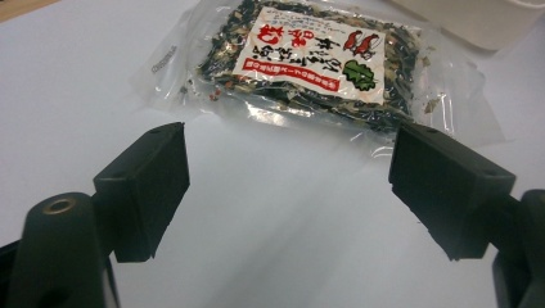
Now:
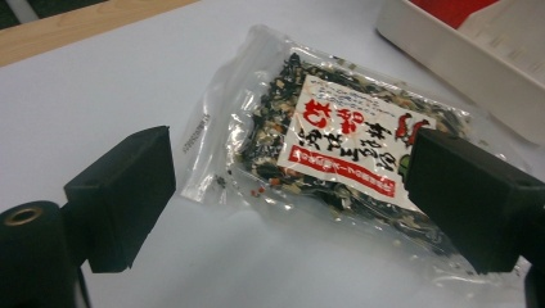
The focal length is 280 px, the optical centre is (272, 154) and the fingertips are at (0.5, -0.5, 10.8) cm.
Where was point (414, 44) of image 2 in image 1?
out of view
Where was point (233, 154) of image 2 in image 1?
[194, 68]
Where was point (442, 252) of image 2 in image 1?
[379, 129]
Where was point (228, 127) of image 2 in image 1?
[190, 50]
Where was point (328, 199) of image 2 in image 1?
[275, 94]
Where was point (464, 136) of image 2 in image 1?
[414, 46]
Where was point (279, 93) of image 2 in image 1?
[237, 21]
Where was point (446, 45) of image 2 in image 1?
out of view
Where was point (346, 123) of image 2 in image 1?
[297, 40]
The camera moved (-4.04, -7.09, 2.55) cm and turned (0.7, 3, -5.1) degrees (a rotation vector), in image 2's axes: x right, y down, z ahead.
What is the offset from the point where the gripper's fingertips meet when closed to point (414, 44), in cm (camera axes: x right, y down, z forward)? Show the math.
In image 1: out of view, so can't triangulate
Estimated depth ≈ 28.8 cm
Right of the camera ≈ 14.8 cm
Down from the camera ≈ -11.5 cm
Offset = (right, down, depth) - fingertips = (14.8, -11.5, 28.8) - (0.5, -0.5, 10.8) = (14.3, -11.0, 18.0) cm
Between the fingers? no
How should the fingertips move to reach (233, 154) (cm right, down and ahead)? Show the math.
In image 1: (194, 68)
Lens distortion: small
Corrected for the turn = (194, 68) rotated by (-0.7, -3, 5.1) degrees = (186, 63)
Parallax in y = 63 - 154 = -91 px
Pixels from centre = 63 - 154 = -91 px
Depth = (focal length × move down - pixels from centre × move ahead) / parallax = (280 × (-7.09) - (-91) × 2.55) / (-91) = (-1985.2 - (-232.05)) / (-91) = -1753.15 / (-91) = 19.3 cm
Right of the camera = (x - centre x) × depth / focal length = (233 - 272) × 19.3 / 280 = -2.7 cm
Down from the camera = (y - centre y) × depth / focal length = (154 - 154) × 19.3 / 280 = 0.0 cm
Offset = (right, down, depth) - fingertips = (-2.7, 0.0, 19.3) - (0.5, -0.5, 10.8) = (-3.2, 0.5, 8.5) cm
Between the fingers? no
